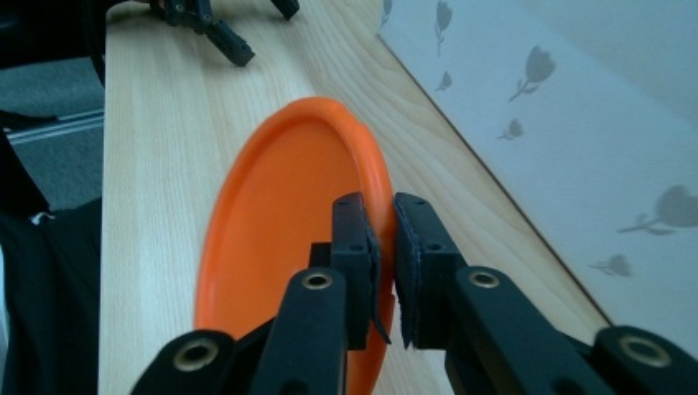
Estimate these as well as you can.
In camera coordinates, point (252, 186) has a depth of 20.8 centimetres.
In camera coordinates, point (659, 56) has a depth of 14.1 centimetres.
In camera coordinates, point (410, 51) has a depth of 31.4 centimetres.
In camera coordinates, point (270, 66) has a depth of 33.4 centimetres.
In camera coordinates, point (670, 53) has a depth of 13.8 centimetres.
In camera coordinates, point (51, 125) has a depth of 107.2 centimetres.
The camera is separated from point (392, 283) by 9.5 centimetres.
distance from point (51, 125) to point (670, 53) is roughly 139.3 centimetres
